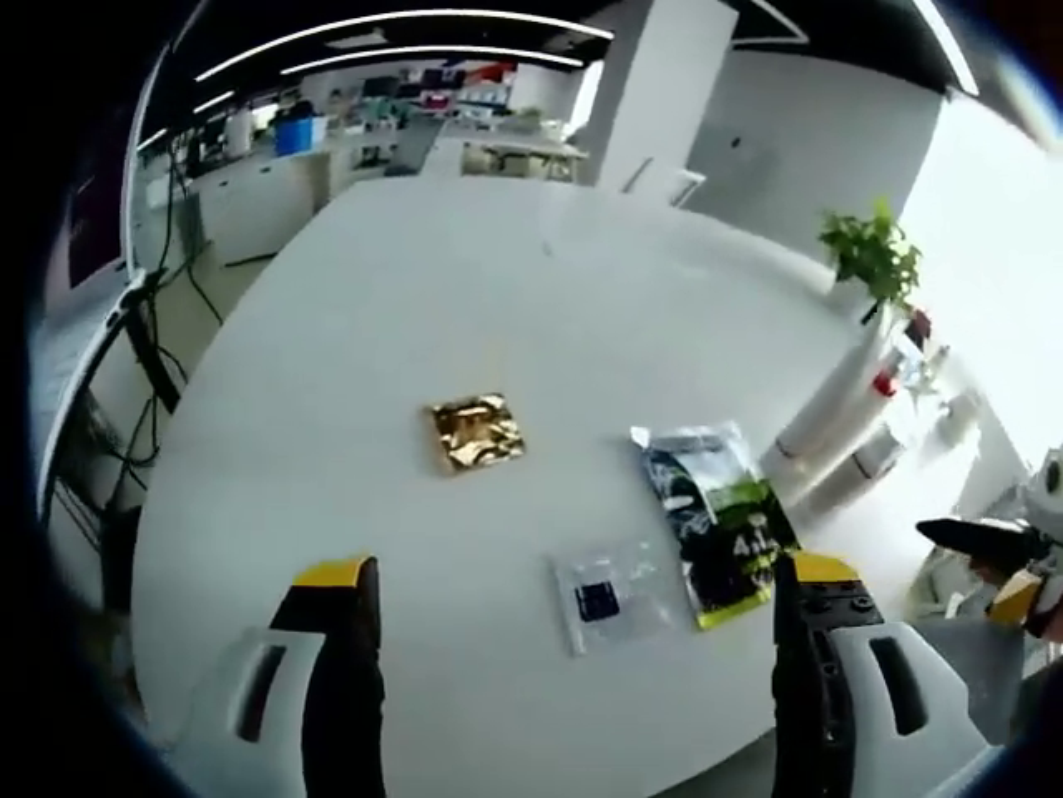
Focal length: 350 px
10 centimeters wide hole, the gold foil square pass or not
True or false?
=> true
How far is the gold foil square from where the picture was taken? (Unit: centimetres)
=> Maybe 25 centimeters.
